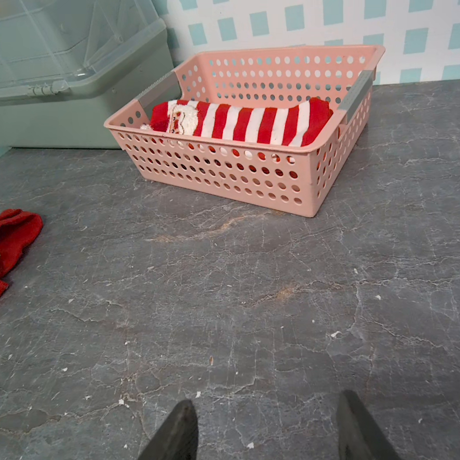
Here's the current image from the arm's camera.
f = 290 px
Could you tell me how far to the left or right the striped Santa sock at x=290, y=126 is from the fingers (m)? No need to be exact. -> For the striped Santa sock at x=290, y=126: 0.03 metres right.
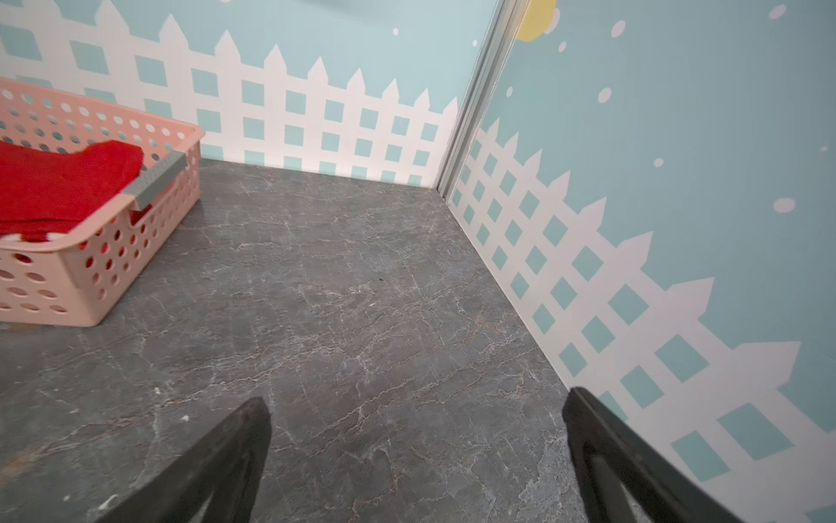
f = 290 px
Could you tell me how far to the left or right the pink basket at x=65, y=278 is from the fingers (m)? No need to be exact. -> For the pink basket at x=65, y=278: 0.23 metres left.
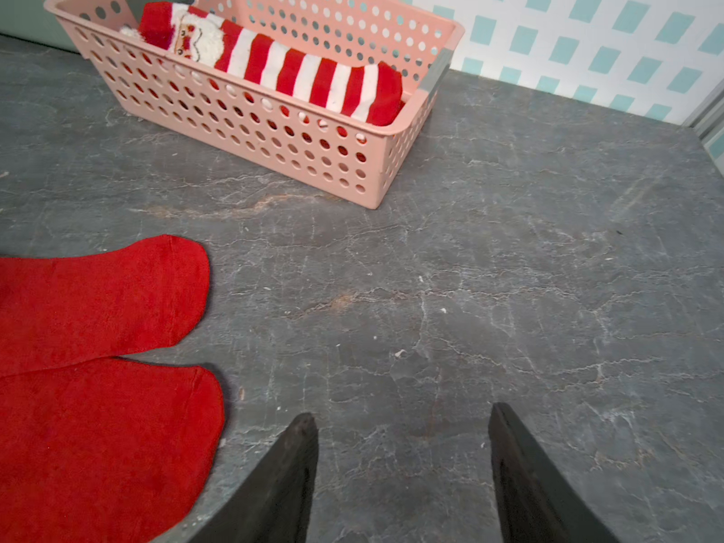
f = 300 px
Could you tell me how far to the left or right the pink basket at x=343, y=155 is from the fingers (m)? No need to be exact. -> For the pink basket at x=343, y=155: 0.05 metres left.
